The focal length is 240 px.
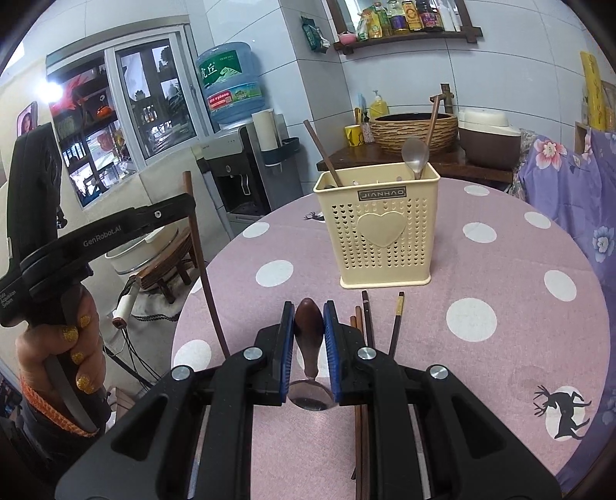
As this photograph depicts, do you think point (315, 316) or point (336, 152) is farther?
point (336, 152)

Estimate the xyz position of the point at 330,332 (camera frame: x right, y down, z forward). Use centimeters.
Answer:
(0.9, 3.4, 9.2)

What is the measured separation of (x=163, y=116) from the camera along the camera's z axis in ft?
2.985

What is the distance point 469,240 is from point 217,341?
1.453 feet

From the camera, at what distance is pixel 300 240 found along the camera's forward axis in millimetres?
484

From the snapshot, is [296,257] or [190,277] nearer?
[296,257]

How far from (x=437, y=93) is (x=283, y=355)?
128.2cm

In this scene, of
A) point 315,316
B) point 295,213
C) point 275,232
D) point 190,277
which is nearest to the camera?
point 315,316

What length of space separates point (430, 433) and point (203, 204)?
4.045 feet

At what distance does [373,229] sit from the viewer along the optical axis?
0.888 feet

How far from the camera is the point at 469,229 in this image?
369 mm

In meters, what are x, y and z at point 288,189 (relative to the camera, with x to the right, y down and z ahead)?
(-0.098, -0.284, 1.125)

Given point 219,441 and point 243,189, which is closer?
point 219,441

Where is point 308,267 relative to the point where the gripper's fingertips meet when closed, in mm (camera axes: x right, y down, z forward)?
(-2, -4, 275)

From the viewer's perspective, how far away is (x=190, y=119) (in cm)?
99.0

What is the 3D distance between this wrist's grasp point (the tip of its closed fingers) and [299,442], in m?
0.161

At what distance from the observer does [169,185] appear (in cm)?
94.3

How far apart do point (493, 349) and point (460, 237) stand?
0.227 meters

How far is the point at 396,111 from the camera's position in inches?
40.69

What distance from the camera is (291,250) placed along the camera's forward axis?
1.515 feet

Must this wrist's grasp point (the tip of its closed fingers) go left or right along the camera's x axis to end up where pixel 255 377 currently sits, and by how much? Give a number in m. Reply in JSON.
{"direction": "left", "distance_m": 0.019}

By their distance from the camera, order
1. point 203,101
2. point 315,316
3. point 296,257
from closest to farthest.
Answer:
point 315,316 < point 296,257 < point 203,101

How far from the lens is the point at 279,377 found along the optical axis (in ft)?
0.225

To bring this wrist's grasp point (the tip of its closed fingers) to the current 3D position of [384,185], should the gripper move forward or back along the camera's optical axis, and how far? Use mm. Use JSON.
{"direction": "forward", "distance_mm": 104}

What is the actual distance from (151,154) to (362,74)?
115.2 cm

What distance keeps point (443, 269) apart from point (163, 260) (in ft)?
2.050

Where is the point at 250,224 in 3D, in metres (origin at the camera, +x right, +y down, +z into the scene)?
(-0.289, -0.117, 1.140)
